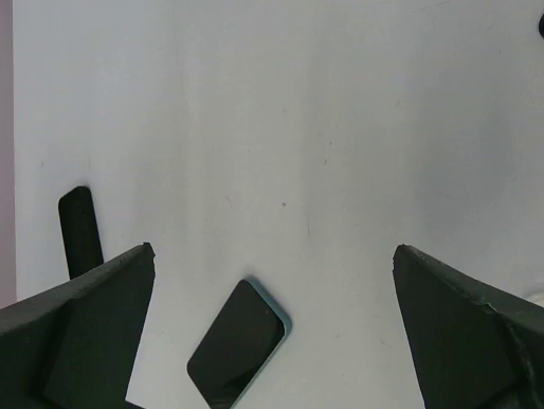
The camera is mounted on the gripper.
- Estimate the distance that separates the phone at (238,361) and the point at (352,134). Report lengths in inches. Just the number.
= 9.6
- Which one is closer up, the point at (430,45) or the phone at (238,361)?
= point at (430,45)
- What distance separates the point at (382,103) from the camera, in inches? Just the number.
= 12.8
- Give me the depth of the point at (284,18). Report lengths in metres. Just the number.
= 0.382
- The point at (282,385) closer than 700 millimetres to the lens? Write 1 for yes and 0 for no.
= 1
